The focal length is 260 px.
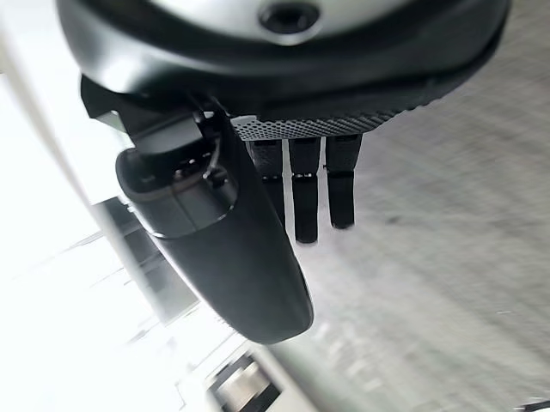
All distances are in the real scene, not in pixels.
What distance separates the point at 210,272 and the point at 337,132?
6.5cm

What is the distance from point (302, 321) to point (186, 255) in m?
0.054

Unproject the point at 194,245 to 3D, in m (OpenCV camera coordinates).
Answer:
(-0.021, 0.008, 0.068)

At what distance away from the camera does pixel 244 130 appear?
0.081m

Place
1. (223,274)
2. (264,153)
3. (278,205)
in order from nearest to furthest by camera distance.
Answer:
1. (223,274)
2. (264,153)
3. (278,205)

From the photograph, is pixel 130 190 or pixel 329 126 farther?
pixel 329 126

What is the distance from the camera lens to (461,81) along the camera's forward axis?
0.061m

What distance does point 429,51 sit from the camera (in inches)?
2.15

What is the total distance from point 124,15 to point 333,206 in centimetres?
13.9

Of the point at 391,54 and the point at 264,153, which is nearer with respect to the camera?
the point at 391,54

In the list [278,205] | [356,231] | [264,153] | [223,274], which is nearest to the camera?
[223,274]

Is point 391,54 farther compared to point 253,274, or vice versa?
point 253,274

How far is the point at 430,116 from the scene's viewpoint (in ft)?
1.865

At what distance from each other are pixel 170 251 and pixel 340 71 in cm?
6.0

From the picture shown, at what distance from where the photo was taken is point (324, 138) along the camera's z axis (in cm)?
14.9

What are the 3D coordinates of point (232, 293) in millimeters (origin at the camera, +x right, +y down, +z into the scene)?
(-13, 24, 79)

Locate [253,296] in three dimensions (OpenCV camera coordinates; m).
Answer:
(-0.006, 0.026, 0.081)

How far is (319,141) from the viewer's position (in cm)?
13.2

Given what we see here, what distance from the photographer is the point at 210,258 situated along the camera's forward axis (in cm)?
7.1

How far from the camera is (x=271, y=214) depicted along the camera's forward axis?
7.9cm

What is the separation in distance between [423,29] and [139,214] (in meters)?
0.073

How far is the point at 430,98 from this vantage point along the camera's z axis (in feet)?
0.210
